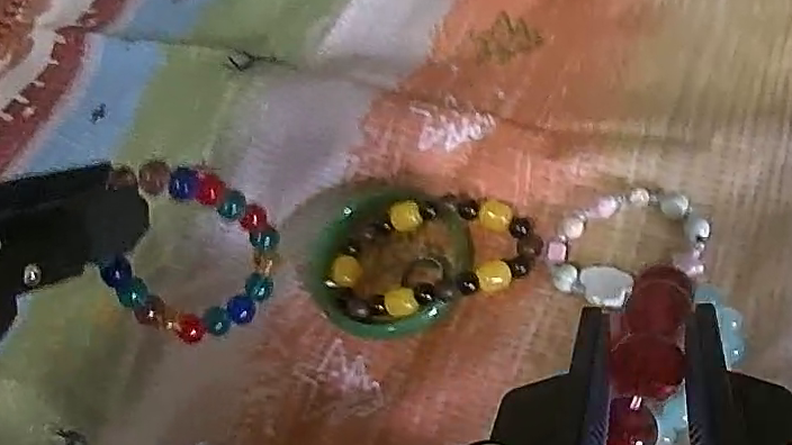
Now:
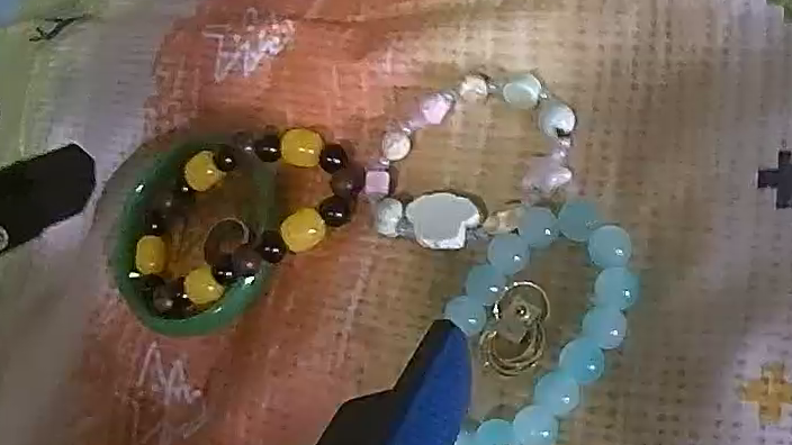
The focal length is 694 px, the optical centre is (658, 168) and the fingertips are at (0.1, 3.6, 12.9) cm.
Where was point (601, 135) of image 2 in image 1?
[726, 245]
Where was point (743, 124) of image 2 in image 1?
out of view
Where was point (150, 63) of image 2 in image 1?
[356, 119]
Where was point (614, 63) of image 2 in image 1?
[741, 196]
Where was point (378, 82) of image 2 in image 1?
[563, 179]
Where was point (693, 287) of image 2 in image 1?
[780, 353]
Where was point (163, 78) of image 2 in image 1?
[370, 134]
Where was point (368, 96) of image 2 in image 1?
[553, 187]
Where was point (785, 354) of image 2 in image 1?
out of view
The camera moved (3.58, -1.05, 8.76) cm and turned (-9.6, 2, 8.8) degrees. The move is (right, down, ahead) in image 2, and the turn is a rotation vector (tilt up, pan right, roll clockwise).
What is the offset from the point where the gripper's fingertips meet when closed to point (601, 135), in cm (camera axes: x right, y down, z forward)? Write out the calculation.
In image 1: (726, 245)
Lens distortion: small
Corrected for the turn = (726, 245) rotated by (9.6, -2, -8.8) degrees = (703, 119)
Parallax in x = 703 - 601 = 102 px
Pixels from centre = 703 - 658 = 45 px
Depth = (focal length · move right - pixels from centre · move ahead) / parallax = (694 · 3.58 - 45 · 8.76) / 102 = (2484.52 - 394.2) / 102 = 2090.32 / 102 = 20.5 cm
Right of the camera = (x - centre x) · depth / focal length = (601 - 658) · 20.5 / 694 = -1.7 cm
Down from the camera = (y - centre y) · depth / focal length = (135 - 168) · 20.5 / 694 = -1.0 cm
Offset = (right, down, depth) - fingertips = (-1.7, -1.0, 20.5) - (0.1, 3.6, 12.9) = (-1.8, -4.6, 7.6) cm
If I closed now, would that point be between the fingertips? no
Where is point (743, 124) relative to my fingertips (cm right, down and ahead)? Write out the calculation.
In image 1: out of view, so can't triangulate
Estimated depth ≈ 19.4 cm
Right of the camera = (x - centre x) · depth / focal length = (743 - 658) · 19.4 / 694 = 2.4 cm
Down from the camera = (y - centre y) · depth / focal length = (124 - 168) · 19.4 / 694 = -1.2 cm
Offset = (right, down, depth) - fingertips = (2.4, -1.2, 19.4) - (0.1, 3.6, 12.9) = (2.3, -4.8, 6.5) cm
If I closed now, would that point be between the fingertips? no
